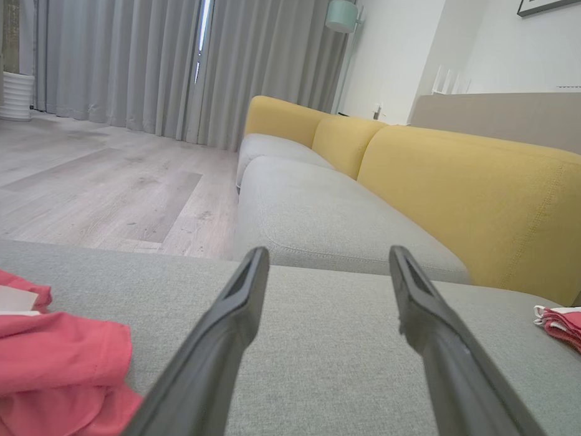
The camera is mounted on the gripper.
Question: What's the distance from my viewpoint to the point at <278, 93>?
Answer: 3.45 m

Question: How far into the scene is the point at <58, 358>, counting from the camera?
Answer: 0.18 m

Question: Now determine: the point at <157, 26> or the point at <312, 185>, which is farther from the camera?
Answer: The point at <157, 26>

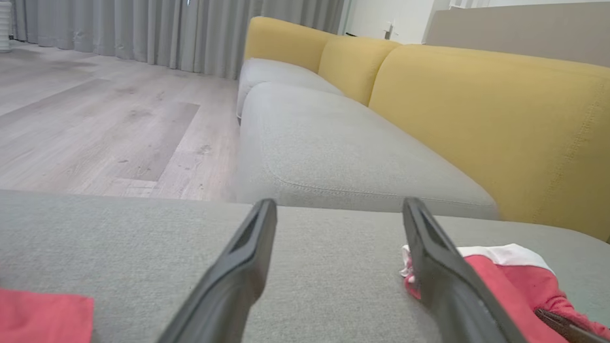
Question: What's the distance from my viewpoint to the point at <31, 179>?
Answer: 1.02 m

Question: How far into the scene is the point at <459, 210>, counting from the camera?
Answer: 0.64 m

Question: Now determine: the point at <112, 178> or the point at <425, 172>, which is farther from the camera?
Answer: The point at <112, 178>

